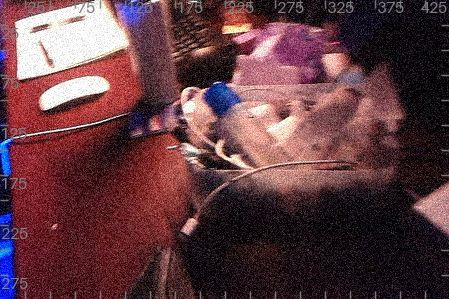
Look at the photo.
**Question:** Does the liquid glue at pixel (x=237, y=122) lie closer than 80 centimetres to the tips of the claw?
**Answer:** yes

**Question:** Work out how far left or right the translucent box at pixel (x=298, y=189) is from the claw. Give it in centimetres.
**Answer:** 10.8 centimetres to the right

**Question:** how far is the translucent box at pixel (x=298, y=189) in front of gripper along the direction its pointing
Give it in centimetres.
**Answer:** 22.0 centimetres

